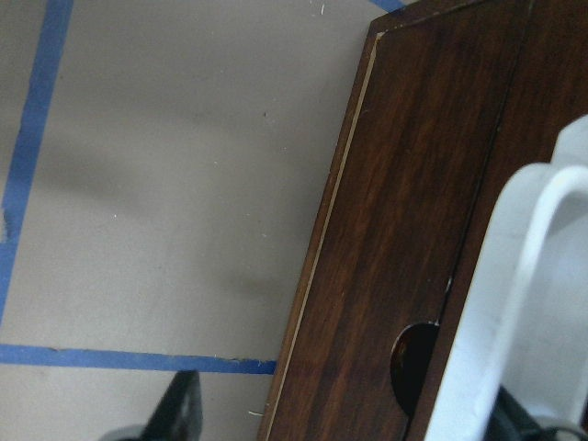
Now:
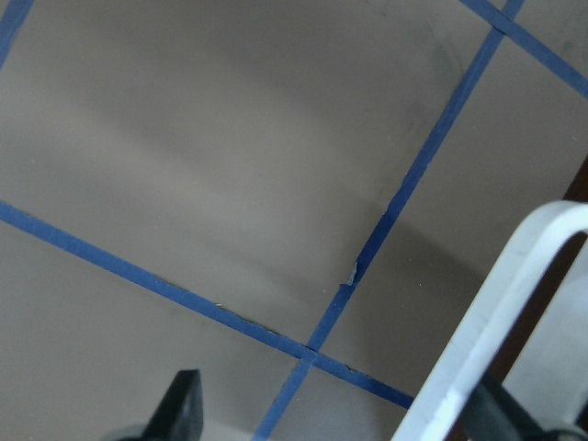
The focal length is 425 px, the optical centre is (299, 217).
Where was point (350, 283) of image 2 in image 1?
[4, 240]
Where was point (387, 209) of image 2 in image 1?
[21, 126]
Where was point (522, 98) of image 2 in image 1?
out of view
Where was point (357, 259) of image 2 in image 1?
[3, 205]
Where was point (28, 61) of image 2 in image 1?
out of view
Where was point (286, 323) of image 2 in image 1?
out of view
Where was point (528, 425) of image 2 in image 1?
on the gripper
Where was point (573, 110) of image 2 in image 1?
out of view
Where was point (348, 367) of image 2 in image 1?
[53, 349]
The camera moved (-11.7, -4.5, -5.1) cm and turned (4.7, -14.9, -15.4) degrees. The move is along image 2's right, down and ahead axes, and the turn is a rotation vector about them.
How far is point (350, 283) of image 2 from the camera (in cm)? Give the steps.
In image 1: (4, 240)
Lens distortion: small
Corrected for the turn = (4, 240) rotated by (-4.7, 14.9, 15.4) degrees = (144, 214)
Shift in x = 144 − 350 = -206 px
Pixels from centre = 144 − 299 = -155 px
Depth = (focal length × move right − pixels from centre × move ahead) ÷ shift = (425 × (-11.7) − (-155) × (-5.1)) ÷ (-206) = (-4972.5 − 790.5) ÷ (-206) = -5763 ÷ (-206) = 28.0 cm
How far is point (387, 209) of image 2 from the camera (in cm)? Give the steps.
In image 1: (21, 126)
Lens distortion: small
Corrected for the turn = (21, 126) rotated by (-4.7, 14.9, 15.4) degrees = (185, 122)
Shift in x = 185 − 387 = -202 px
Pixels from centre = 185 − 299 = -114 px
Depth = (focal length × move right − pixels from centre × move ahead) ÷ shift = (425 × (-11.7) − (-114) × (-5.1)) ÷ (-202) = (-4972.5 − 581.4) ÷ (-202) = -5553.9 ÷ (-202) = 27.5 cm
